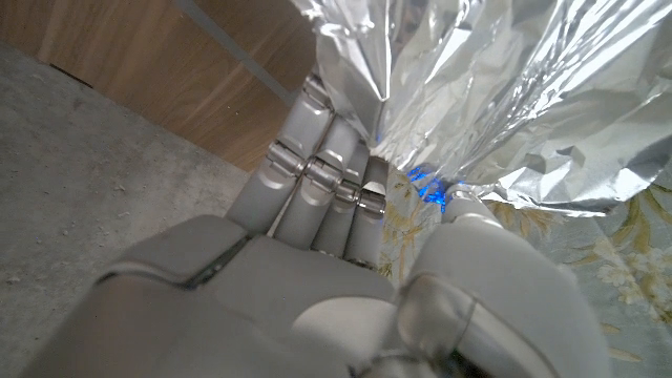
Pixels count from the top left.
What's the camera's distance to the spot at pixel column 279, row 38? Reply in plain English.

It's 33.5 centimeters away.

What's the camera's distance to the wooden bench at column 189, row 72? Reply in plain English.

It's 36.6 centimeters away.

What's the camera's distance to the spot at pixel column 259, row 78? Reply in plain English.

It's 38.2 centimeters away.

